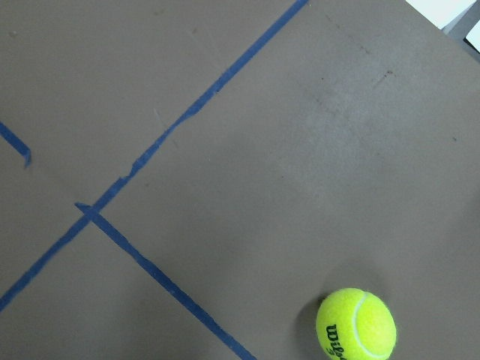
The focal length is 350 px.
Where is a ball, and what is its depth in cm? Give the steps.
Pixel: (355, 325)
Edge pixels: (316, 324), (394, 324)
Apparent size = 394 - 316 = 78 px
Physical size ≈ 6.6 cm
Distance from the camera = focal length · physical size / apparent size = 350 · 6.6 / 78 = 29.6 cm
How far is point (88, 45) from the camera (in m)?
0.366
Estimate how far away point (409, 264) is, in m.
0.355
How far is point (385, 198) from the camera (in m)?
0.361
